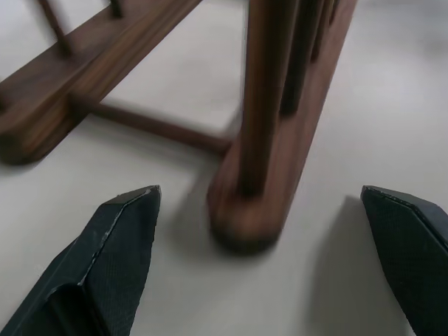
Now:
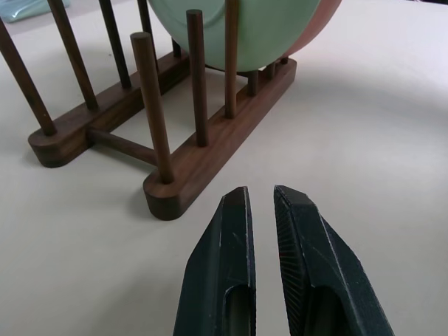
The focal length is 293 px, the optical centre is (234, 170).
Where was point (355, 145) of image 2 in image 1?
out of view
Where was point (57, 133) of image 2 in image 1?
[12, 108]
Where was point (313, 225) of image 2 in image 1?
on the gripper
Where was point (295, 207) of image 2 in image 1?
on the gripper
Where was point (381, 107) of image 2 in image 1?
out of view
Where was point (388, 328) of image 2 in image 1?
on the gripper
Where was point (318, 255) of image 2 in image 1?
on the gripper
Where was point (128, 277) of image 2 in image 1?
out of view
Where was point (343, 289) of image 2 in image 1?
on the gripper
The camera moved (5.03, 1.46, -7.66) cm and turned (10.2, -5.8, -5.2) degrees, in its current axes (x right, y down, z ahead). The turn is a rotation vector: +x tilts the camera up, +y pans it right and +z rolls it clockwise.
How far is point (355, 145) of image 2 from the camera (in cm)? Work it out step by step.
Match in image 1: out of view, so can't triangulate
Estimated depth ≈ 21.2 cm
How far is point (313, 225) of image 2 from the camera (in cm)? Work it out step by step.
Match in image 1: it moves with the camera, so can't triangulate
Estimated depth ≈ 7.2 cm
